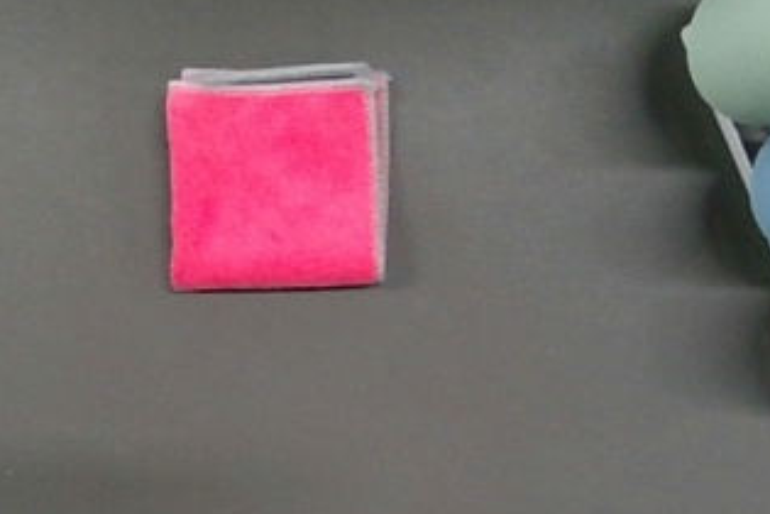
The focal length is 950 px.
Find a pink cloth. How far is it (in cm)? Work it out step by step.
Location: (279, 157)
Edges: (276, 73), (281, 288)
Apparent span = sqrt((281 - 276)^2 + (288 - 73)^2) = 215 px
Real span: about 11.8 cm
Distance = focal length * real span / apparent span = 950 * 11.8 / 215 = 52.1 cm
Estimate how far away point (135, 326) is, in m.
0.56
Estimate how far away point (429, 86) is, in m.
0.52
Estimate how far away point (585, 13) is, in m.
0.51
